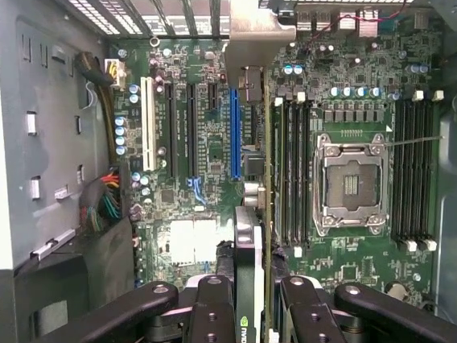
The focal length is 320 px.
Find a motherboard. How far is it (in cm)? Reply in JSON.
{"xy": [346, 227], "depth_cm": 32.1}
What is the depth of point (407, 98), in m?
0.303
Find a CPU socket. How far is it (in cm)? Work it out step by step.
Location: (350, 171)
Edge pixels: (350, 226), (351, 143)
Size in pixels = √((351 - 350)² + (226 - 143)²) = 83 px
Actual size ≈ 8.3 cm
Depth = focal length × actual size / size in pixels = 320 × 8.3 / 83 = 32.0 cm
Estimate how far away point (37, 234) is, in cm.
18.6
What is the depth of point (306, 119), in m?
0.307
